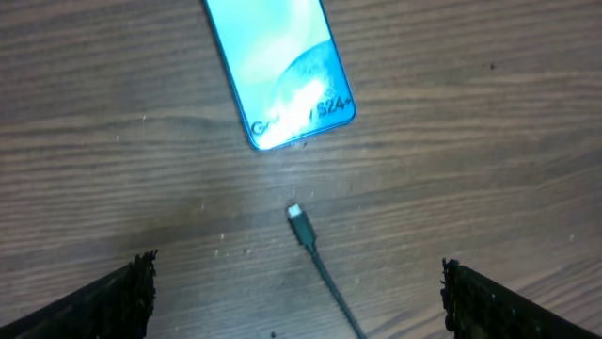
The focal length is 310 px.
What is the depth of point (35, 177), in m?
0.173
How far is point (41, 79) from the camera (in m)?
0.175
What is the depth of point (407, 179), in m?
0.224
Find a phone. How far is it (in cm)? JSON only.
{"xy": [289, 83], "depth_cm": 19.9}
